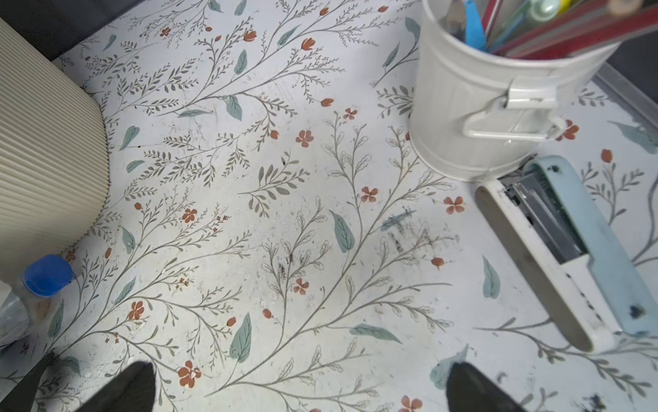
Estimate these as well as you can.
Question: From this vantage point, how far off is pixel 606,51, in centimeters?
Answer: 13.0 centimeters.

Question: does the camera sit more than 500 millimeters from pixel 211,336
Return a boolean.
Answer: False

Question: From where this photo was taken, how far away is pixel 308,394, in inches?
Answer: 8.3 inches.

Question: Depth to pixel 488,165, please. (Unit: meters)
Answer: 0.212 meters.

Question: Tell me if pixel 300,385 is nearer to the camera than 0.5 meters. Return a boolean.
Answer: True

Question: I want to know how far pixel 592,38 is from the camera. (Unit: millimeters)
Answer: 116 millimeters.

